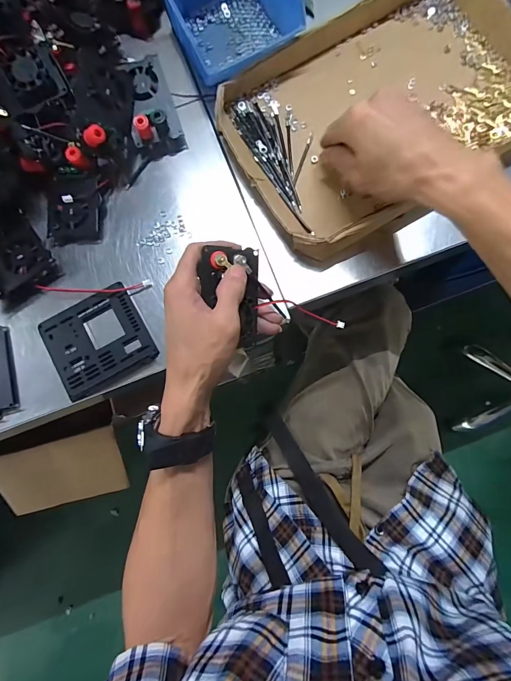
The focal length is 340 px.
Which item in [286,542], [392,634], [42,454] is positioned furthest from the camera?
[42,454]

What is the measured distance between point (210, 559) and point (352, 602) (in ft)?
0.432

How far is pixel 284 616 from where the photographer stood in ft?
0.932

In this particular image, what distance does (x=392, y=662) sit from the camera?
234 mm

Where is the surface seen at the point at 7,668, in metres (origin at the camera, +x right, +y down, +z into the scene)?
(-0.875, 1.162, 1.208)

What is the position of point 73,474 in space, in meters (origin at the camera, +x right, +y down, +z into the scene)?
(-0.489, 0.364, 0.925)

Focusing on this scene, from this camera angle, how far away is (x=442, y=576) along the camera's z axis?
39.1 centimetres

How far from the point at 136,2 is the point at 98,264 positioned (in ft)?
1.008

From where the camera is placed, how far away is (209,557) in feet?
1.041

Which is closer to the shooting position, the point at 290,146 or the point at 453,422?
the point at 290,146

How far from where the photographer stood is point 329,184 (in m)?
0.370

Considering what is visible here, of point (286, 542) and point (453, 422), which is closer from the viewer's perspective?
point (286, 542)

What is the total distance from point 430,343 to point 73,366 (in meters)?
1.094

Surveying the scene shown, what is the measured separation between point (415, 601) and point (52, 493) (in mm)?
911

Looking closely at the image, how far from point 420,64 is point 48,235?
1.506 feet

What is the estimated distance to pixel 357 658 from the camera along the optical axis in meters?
0.242

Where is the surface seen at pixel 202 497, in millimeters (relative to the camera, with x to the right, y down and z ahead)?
(-49, 148, 317)

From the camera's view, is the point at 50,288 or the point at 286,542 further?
the point at 286,542

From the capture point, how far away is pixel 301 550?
15.80 inches

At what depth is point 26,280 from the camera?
0.358 meters

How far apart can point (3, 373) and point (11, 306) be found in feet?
0.233

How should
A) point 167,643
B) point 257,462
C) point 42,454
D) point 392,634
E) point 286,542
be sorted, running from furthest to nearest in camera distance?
point 42,454 > point 257,462 > point 286,542 > point 167,643 > point 392,634

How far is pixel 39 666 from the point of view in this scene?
4.252ft
